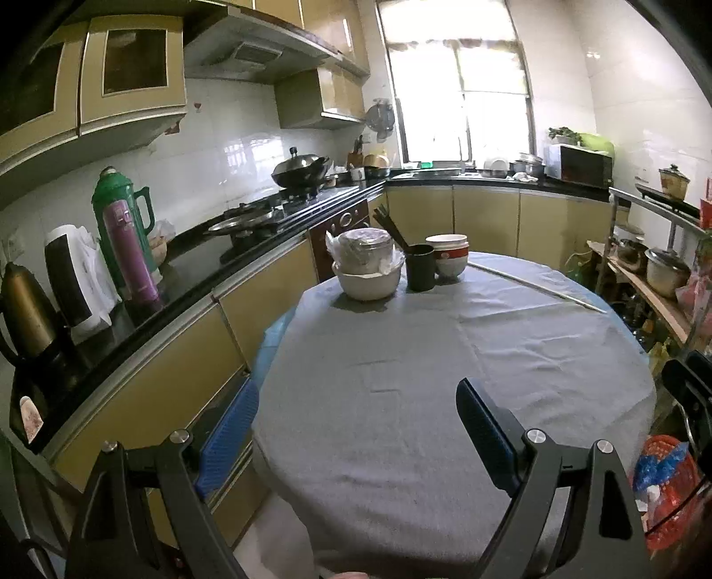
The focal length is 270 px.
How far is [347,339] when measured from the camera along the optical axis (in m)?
0.561

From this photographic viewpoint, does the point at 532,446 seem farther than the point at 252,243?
No

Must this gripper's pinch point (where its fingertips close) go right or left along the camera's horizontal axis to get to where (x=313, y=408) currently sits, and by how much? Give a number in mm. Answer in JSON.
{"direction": "left", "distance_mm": 66}

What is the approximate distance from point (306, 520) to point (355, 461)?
112mm

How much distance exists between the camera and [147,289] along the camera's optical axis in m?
0.454

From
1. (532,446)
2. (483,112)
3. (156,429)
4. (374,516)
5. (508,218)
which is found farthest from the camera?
(483,112)

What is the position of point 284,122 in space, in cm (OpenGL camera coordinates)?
(-44.7, 116.6, -141.8)

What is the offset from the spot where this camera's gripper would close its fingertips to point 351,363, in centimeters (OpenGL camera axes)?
(-0.5, -7.1, -36.7)

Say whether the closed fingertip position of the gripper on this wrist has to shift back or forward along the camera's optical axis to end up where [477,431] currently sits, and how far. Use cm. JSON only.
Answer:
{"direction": "back", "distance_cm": 4.3}

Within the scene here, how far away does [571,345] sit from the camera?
42.1cm

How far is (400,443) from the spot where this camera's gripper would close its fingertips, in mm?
268

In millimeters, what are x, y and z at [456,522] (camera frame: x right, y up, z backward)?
(118, -250, -226)

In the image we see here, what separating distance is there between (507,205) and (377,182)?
810 mm

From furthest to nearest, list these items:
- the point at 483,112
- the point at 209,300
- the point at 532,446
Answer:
the point at 483,112 → the point at 209,300 → the point at 532,446

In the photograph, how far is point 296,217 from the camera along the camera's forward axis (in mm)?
891

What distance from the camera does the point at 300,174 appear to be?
1217mm

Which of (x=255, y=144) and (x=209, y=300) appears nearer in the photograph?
(x=209, y=300)

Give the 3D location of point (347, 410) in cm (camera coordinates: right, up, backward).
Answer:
(-1.0, -16.2, -40.4)

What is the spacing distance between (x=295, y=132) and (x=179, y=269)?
145.3 centimetres

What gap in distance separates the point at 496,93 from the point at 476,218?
119.3cm

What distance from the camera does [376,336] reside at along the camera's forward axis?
0.556m

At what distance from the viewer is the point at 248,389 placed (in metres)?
0.105

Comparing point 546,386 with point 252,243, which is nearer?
point 546,386

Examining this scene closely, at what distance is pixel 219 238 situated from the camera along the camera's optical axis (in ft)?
2.889

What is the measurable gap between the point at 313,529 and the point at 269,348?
0.375 metres

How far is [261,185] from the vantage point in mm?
1398

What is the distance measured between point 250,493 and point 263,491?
7.1cm
